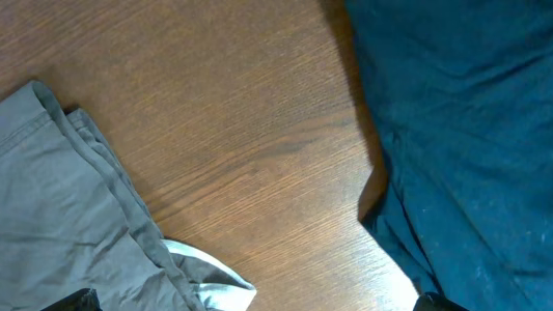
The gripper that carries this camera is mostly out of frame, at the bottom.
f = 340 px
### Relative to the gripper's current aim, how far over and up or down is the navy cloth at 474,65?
Right 17.2 cm / up 4.8 cm.

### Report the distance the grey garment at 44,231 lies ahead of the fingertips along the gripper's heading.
20.9 cm.

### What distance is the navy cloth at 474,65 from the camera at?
26.4 cm.

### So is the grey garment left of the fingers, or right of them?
Left.

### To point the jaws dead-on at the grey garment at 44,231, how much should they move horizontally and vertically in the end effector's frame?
Left 21.2 cm / down 10.8 cm.

